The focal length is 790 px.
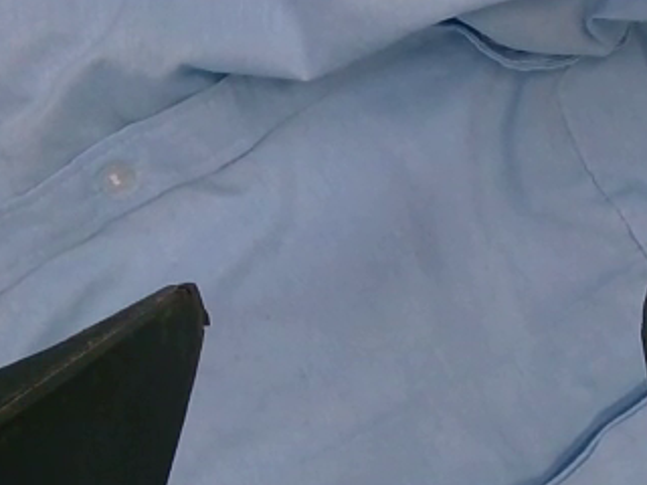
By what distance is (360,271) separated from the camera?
0.997 feet

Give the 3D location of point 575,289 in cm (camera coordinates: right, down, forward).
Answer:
(9.9, 1.9, 30.1)

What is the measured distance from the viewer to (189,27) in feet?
0.87

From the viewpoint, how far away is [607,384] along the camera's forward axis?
30.0 cm

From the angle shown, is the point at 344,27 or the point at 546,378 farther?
the point at 546,378

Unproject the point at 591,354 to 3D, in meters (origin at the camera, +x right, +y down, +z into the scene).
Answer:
(0.105, 0.044, 0.301)

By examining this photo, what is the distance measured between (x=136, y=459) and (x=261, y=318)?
0.18 metres

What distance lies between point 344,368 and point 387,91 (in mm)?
107

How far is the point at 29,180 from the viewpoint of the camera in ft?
0.94

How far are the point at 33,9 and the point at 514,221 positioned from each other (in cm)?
18.5

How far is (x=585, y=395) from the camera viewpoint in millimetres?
300

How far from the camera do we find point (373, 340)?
304mm

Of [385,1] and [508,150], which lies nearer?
[385,1]

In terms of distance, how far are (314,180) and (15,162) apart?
0.10 metres

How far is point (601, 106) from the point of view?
0.30 meters

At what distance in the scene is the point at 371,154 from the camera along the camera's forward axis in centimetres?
30.4

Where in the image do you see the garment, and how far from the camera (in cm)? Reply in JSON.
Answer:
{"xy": [409, 116], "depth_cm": 30.4}
